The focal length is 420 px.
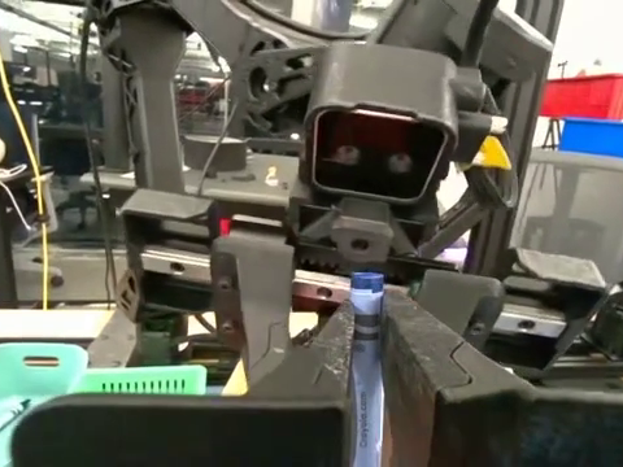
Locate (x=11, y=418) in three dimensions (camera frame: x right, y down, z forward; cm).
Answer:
(-27.4, 16.9, 38.1)

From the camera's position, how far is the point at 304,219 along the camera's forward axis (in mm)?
164

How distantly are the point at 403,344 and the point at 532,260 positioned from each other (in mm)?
102

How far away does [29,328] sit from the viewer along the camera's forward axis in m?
0.536

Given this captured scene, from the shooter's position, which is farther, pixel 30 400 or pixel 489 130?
pixel 30 400

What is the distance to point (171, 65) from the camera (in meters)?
0.421

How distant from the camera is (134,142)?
42.3 centimetres

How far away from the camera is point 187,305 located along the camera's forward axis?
190 mm

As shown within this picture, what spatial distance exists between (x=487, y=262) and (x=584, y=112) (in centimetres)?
195.3

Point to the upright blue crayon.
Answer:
(365, 340)

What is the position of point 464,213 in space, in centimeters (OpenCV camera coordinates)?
(16.2, -2.1, 44.3)

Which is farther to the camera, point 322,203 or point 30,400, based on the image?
point 30,400

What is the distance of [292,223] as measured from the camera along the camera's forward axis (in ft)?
0.540

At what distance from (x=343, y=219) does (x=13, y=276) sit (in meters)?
2.207

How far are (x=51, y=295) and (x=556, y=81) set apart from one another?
9.559 ft

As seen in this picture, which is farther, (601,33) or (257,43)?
(601,33)

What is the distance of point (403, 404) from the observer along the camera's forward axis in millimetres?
72

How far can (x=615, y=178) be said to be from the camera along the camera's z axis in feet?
3.529
